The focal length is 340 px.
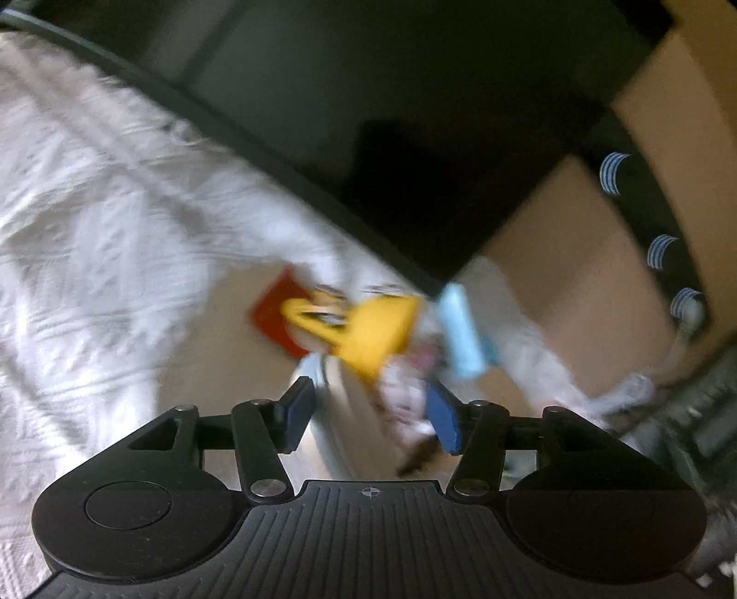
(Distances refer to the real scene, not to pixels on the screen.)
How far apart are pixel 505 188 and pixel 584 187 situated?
0.711 ft

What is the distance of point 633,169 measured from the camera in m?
0.332

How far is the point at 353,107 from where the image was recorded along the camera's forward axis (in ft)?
0.735

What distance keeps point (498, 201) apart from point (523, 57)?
0.124 meters

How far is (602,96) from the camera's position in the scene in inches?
8.10

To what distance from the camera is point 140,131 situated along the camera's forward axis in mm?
217

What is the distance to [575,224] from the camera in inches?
15.85

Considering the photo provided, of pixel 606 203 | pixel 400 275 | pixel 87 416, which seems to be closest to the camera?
pixel 87 416

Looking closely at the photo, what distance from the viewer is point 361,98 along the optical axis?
22.0 cm

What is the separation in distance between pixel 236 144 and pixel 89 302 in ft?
0.548

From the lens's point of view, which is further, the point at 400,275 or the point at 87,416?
the point at 400,275

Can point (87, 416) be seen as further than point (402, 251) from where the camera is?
No

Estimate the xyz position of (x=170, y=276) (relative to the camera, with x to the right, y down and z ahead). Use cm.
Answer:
(-11.1, -1.6, 17.0)

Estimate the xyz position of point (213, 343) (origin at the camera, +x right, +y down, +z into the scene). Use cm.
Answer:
(-8.7, 2.1, 17.7)

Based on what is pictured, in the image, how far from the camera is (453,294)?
0.988ft

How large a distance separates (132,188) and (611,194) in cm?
52.0

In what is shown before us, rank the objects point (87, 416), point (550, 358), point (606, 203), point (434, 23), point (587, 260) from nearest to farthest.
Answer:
point (87, 416)
point (434, 23)
point (606, 203)
point (587, 260)
point (550, 358)

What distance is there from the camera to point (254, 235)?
264 mm

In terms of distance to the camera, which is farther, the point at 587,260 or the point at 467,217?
the point at 587,260

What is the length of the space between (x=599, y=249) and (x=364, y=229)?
368mm

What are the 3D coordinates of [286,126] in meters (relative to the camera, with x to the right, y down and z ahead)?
(-0.063, -0.134, 0.231)

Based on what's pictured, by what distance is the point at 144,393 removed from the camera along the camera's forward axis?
0.439 ft

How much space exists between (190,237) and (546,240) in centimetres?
42.0
